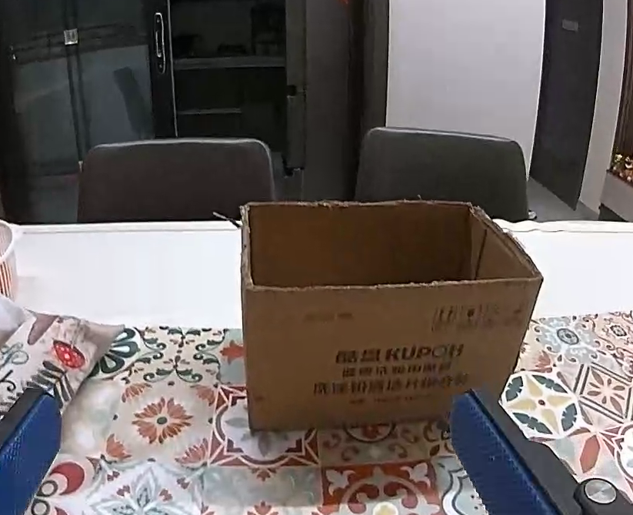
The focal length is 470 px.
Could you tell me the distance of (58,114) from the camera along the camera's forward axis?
1.517 meters

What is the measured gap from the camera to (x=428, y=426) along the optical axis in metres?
0.399

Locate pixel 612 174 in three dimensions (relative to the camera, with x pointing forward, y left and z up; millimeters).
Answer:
(2465, -1836, 498)

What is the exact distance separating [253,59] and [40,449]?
1.821 m

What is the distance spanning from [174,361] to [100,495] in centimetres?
17.5

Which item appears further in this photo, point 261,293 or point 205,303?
point 205,303

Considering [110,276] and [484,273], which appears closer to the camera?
[484,273]

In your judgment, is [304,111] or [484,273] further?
[304,111]

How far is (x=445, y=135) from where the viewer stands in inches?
37.48

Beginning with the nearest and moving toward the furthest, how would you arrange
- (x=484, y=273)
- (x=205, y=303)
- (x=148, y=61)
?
(x=484, y=273) → (x=205, y=303) → (x=148, y=61)

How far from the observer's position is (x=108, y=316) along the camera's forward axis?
1.721 feet

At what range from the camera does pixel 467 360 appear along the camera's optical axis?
370mm

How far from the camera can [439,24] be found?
139.6cm

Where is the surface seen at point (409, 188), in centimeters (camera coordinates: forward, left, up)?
(95.6, -19.3, 14.0)

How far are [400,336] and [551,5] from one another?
383.2 centimetres

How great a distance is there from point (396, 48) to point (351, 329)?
133.3cm

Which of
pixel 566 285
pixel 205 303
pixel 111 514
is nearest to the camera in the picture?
pixel 111 514

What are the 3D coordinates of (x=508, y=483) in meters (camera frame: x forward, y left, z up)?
(0.083, -0.040, -0.045)

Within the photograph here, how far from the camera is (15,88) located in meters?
1.437

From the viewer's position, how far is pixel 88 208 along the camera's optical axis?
80.2 cm

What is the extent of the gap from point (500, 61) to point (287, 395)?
1517 mm

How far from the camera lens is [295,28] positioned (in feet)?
5.185

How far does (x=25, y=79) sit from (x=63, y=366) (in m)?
1.550
